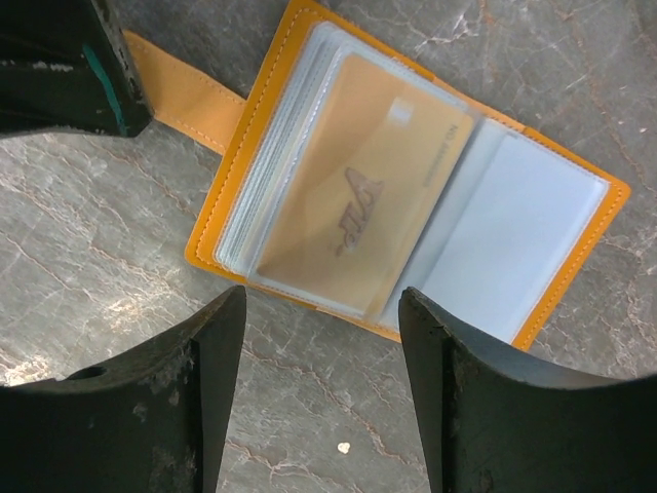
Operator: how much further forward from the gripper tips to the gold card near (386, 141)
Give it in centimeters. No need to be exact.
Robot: 4 cm or so.
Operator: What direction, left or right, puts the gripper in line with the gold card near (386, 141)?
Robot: Right, as far as I can tell.
